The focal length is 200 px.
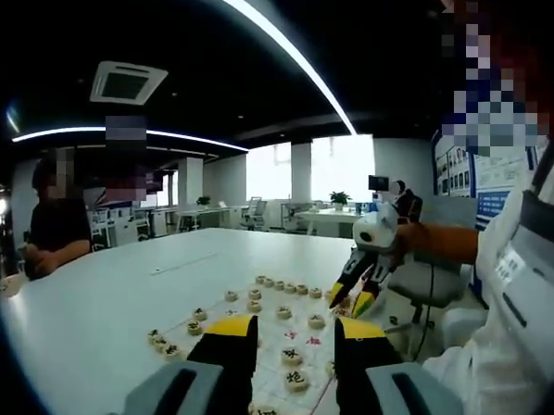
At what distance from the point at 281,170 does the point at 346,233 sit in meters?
3.32

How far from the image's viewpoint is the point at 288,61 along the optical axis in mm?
2130

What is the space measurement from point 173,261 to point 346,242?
2.316ft

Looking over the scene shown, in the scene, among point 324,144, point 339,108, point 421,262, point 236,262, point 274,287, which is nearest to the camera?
point 274,287

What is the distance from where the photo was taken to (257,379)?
0.15m

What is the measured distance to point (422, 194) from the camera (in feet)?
11.38

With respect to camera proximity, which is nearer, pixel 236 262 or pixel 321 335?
pixel 321 335

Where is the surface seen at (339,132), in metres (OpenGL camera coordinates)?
(1.534, 1.910, -4.498)

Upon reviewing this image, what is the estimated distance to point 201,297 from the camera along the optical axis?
358 mm

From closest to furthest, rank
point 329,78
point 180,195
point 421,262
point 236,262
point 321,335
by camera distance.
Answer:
point 321,335
point 236,262
point 421,262
point 329,78
point 180,195

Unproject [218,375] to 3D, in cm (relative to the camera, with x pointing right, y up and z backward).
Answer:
(-2.3, -5.9, -4.8)

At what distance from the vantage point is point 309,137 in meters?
5.00

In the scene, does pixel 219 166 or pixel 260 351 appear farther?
pixel 219 166

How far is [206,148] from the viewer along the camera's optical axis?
5.95 metres

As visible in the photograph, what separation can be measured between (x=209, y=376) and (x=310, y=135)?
5.39 meters

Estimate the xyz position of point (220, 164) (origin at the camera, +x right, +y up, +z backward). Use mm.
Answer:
(-2035, 1559, -6677)

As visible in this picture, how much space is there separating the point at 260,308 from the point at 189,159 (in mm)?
6874

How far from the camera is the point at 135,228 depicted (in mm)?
2639

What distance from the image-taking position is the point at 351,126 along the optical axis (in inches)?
146.56

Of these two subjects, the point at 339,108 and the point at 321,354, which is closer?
the point at 321,354

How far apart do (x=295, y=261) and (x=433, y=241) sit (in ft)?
1.32

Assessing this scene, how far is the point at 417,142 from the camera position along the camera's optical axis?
11.511ft

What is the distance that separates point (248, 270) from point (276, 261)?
0.11 m
